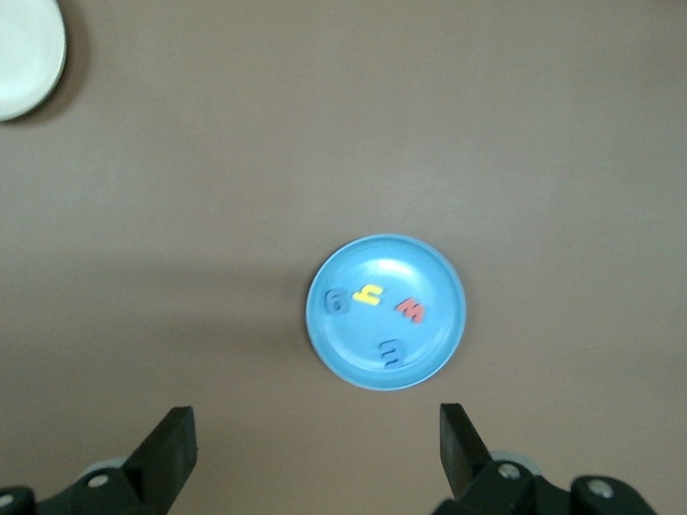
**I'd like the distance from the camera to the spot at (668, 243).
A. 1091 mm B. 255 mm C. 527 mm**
C

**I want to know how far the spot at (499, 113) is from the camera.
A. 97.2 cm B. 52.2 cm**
B

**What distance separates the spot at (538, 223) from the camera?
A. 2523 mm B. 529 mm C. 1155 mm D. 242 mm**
B

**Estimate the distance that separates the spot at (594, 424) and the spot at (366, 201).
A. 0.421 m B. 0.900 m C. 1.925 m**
A

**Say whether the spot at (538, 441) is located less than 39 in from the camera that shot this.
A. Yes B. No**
A

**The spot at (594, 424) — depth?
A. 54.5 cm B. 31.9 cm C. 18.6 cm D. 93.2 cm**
A

